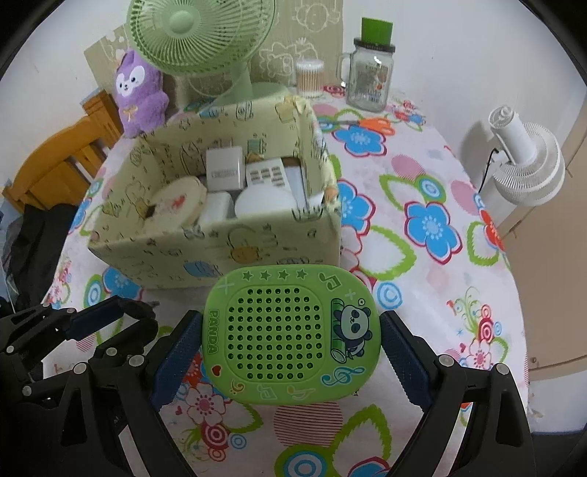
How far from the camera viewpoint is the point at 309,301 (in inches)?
4.35

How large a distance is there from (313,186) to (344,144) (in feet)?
0.562

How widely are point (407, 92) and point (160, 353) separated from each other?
65.3 cm

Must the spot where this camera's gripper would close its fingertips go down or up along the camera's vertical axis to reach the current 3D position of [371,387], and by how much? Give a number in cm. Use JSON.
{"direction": "down", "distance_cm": 8.0}

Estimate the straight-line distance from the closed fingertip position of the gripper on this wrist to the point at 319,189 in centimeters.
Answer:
8.2

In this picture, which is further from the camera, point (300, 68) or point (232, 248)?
point (300, 68)

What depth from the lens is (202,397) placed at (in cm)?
16.1

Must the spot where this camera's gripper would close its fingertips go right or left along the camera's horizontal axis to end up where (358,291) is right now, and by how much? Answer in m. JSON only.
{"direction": "right", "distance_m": 0.034}

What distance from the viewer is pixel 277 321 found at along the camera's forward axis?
10.6 centimetres

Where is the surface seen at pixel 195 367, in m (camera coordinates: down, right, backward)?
(0.106, -0.088, -0.174)

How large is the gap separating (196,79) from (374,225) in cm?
49.2

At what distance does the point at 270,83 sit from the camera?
0.372 metres

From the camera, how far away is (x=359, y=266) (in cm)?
21.0

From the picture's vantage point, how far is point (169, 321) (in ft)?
0.639

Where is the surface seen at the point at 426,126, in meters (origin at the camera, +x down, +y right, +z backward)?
(-0.239, 0.258, -0.326)

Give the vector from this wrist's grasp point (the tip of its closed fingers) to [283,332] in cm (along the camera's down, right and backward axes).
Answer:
(0.3, -0.5, 2.6)

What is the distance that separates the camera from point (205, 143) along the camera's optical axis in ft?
0.708

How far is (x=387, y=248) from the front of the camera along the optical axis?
8.51 inches

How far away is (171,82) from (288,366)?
0.585 meters

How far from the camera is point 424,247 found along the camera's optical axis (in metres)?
0.214

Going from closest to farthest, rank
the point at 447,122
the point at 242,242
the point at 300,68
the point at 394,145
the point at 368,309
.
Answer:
the point at 368,309 < the point at 242,242 < the point at 394,145 < the point at 300,68 < the point at 447,122

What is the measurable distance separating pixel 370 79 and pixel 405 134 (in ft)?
0.371

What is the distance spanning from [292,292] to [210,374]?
5.9 cm

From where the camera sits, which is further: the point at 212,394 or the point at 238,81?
the point at 238,81

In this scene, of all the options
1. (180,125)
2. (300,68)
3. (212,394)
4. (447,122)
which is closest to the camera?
(212,394)

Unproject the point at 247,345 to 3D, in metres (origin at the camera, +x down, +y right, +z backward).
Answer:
(0.045, -0.021, -0.101)
